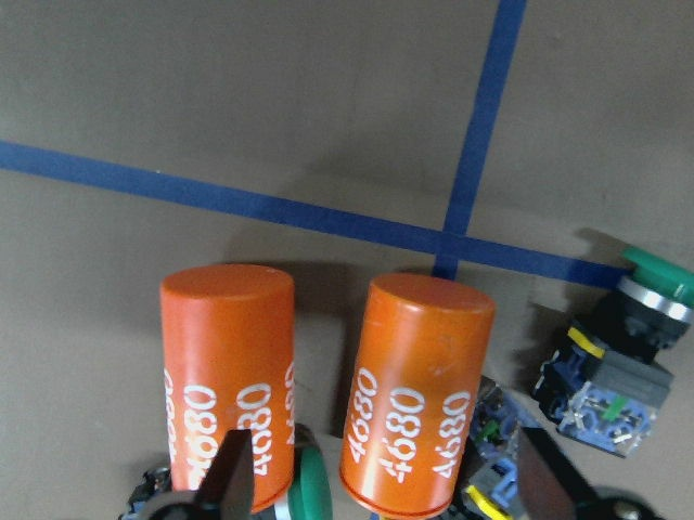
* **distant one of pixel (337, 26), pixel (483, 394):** Pixel (483, 394).
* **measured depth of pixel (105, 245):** 194 mm.
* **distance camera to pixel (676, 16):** 189 mm.
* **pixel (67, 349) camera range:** 202 mm.
